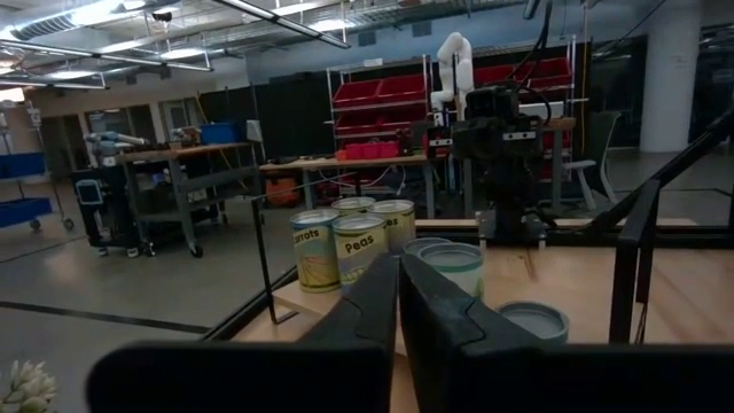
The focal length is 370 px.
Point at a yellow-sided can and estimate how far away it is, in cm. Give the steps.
Pixel: (396, 210)
Edges: (387, 201), (408, 241)
Apparent size = √((408 - 387)² + (241 - 201)²) = 45 px
True size ≈ 6.5 cm
Distance = focal length · true size / apparent size = 370 · 6.5 / 45 = 53.4 cm
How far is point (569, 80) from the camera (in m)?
3.790
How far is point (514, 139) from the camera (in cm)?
54.5
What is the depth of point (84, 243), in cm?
441.2
